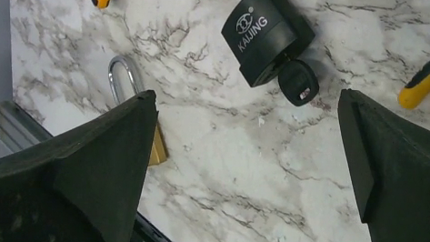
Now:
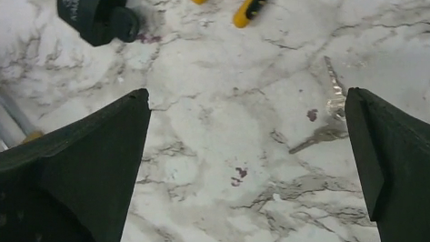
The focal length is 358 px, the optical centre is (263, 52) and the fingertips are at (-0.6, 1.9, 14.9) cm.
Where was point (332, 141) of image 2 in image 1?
out of view
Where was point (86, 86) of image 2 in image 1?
[219, 105]
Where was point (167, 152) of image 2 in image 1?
[283, 216]
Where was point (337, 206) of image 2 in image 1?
out of view
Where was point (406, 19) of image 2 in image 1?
out of view
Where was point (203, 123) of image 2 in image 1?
[340, 218]
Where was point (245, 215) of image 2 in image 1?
out of view
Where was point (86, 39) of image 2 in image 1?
[245, 77]
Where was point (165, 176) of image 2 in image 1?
[270, 235]
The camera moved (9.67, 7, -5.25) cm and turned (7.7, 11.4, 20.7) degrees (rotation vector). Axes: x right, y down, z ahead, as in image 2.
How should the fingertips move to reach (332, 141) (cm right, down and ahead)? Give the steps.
Match in image 1: out of view, so can't triangulate
Depth ≈ 25.1 cm
Right of the camera = (x - centre x) × depth / focal length = (332 - 263) × 25.1 / 358 = 4.8 cm
Down from the camera = (y - centre y) × depth / focal length = (141 - 52) × 25.1 / 358 = 6.2 cm
From the fingertips = (right, down, depth) - fingertips = (4.8, 6.2, 25.1) - (-0.6, 1.9, 14.9) = (5.4, 4.3, 10.2) cm
Is that point where the fingertips would close? no
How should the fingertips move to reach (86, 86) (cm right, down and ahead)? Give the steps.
Match in image 1: (219, 105)
Lens distortion: small
Without the rotation = (219, 105) rotated by (-7.7, -11.4, -20.7) degrees = (175, 184)
Shift in y = 184 - 86 = 98 px
Pixels from centre = 184 - 52 = 132 px
Depth = (focal length × move down - pixels from centre × move ahead) / shift = (358 × 7 - 132 × (-5.25)) / 98 = (2506 - (-693)) / 98 = 3199 / 98 = 32.6 cm
Right of the camera ≈ -16.3 cm
Down from the camera ≈ 3.2 cm
From the fingertips = (right, down, depth) - fingertips = (-16.3, 3.2, 32.6) - (-0.6, 1.9, 14.9) = (-15.7, 1.3, 17.7) cm
Is that point where the fingertips would close? no
